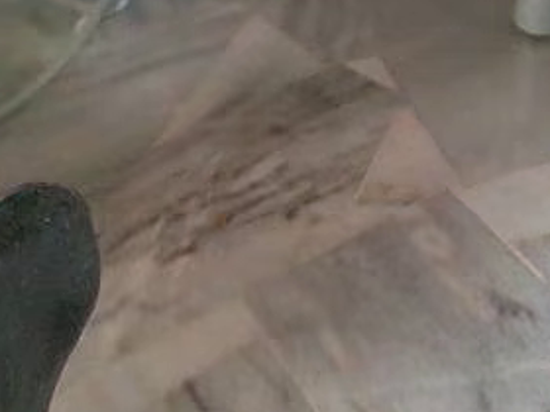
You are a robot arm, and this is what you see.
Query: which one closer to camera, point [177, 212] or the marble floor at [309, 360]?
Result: marble floor at [309, 360]
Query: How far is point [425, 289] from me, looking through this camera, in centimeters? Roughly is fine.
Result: 94
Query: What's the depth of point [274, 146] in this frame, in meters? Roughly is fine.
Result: 1.13
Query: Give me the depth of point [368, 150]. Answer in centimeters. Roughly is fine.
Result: 110
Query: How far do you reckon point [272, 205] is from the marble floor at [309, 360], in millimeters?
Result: 236
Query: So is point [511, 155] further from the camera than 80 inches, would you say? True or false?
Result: False
